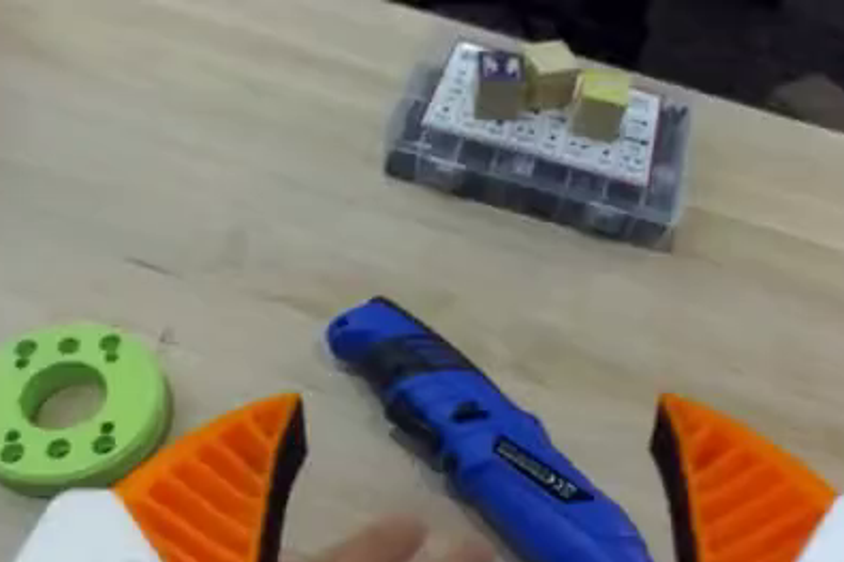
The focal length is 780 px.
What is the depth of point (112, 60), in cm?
48.8
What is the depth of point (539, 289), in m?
0.464
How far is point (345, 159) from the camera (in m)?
0.476
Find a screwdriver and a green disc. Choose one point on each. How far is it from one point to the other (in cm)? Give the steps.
Screwdriver: at (569, 533), depth ≈ 36.9 cm
Green disc: at (43, 460), depth ≈ 39.8 cm
Gap across the image ≈ 26.5 cm
Depth gap = 39.8 - 36.9 = 2.9 cm
Straight-line distance = √(gap across the image² + depth gap²) = √(26.5² + 2.9²) = 26.7 cm
